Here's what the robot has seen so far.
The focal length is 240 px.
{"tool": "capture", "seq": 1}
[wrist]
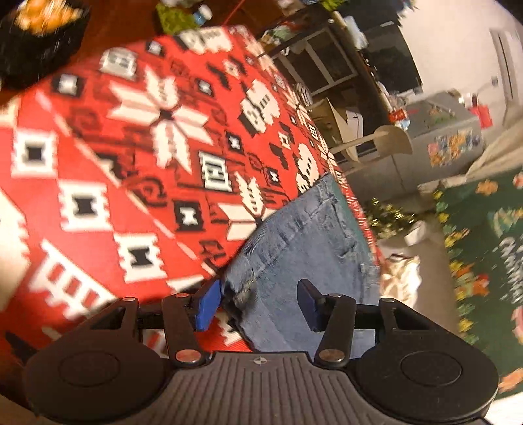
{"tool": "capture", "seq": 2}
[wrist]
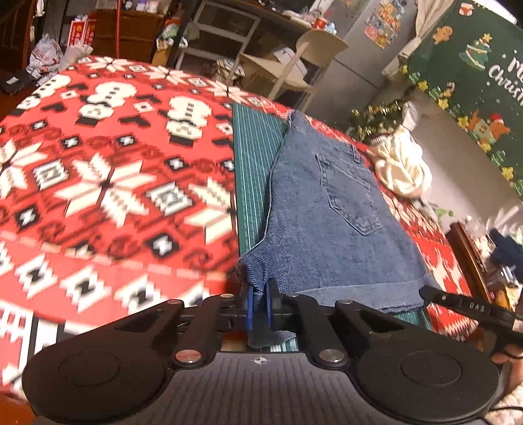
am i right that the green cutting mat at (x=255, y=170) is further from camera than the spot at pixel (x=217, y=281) yes
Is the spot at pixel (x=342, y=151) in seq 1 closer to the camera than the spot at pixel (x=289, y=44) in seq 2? yes
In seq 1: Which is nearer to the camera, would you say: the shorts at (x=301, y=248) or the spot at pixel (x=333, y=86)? the shorts at (x=301, y=248)
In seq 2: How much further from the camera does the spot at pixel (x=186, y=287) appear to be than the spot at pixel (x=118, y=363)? ~0.125m
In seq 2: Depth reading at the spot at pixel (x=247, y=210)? ~0.253m
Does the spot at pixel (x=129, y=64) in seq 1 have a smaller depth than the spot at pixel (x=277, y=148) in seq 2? yes
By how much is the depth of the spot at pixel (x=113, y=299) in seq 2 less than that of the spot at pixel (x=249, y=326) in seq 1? 0.036m
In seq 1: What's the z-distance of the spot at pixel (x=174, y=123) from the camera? ~0.172m
